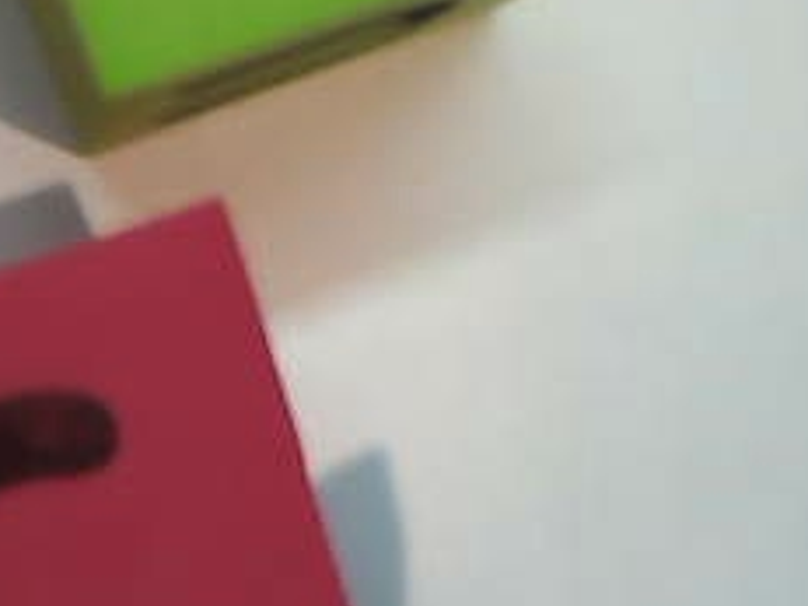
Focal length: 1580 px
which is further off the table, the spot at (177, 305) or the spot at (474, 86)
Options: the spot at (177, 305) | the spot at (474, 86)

the spot at (177, 305)

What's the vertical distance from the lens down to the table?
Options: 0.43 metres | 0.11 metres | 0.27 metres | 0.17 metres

0.17 metres

